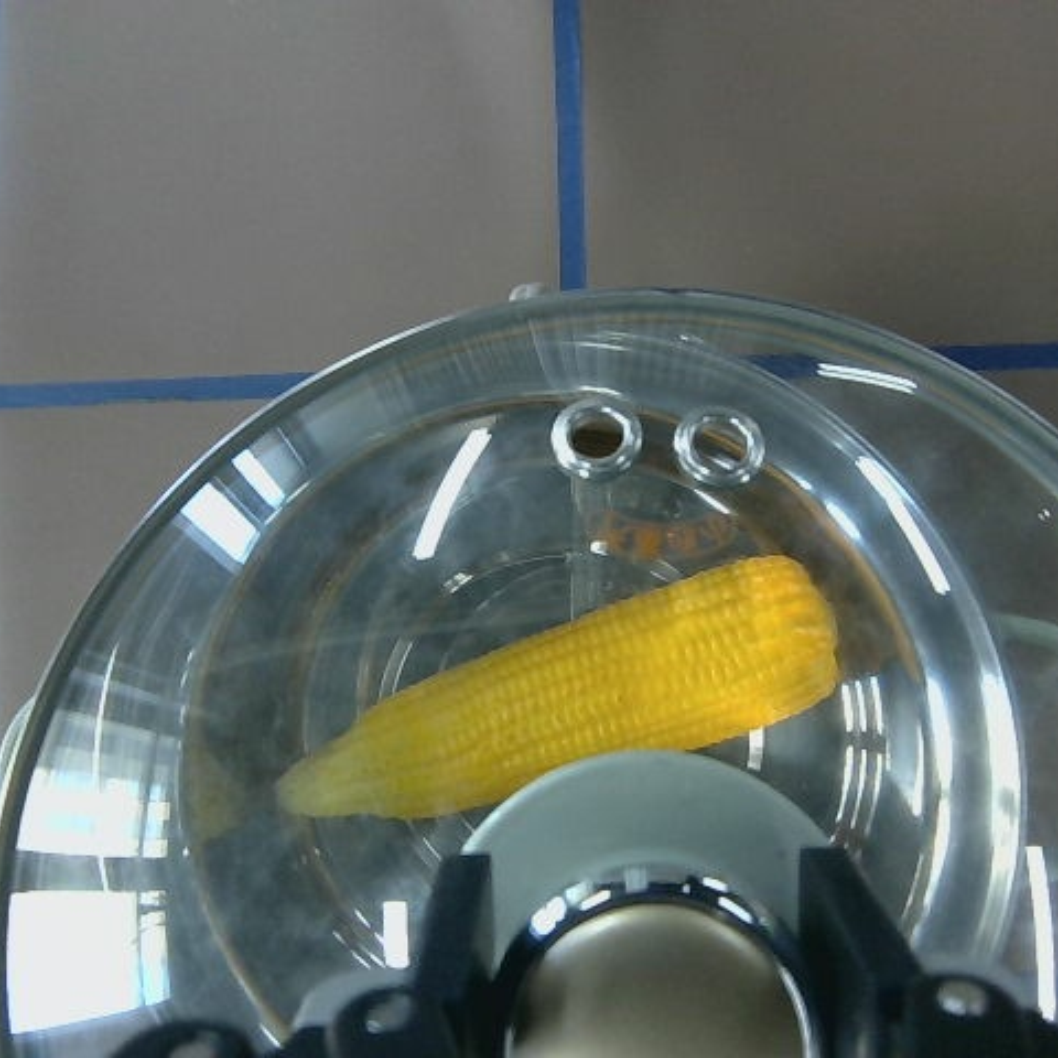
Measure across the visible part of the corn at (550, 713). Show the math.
Actual size ≈ 15.3 cm
Edges: (284, 807), (829, 615)
Apparent size = sqrt((829 - 284)^2 + (807 - 615)^2) = 578 px
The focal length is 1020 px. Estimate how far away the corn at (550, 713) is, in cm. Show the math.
Depth = focal length * actual size / apparent size = 1020 * 15.3 / 578 = 27.0 cm
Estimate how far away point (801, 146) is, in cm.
40.2
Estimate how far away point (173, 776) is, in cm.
24.4
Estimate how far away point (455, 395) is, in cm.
24.4
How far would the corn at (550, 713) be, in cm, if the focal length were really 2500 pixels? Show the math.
Depth = focal length * actual size / apparent size = 2500 * 15.3 / 578 = 66.2 cm
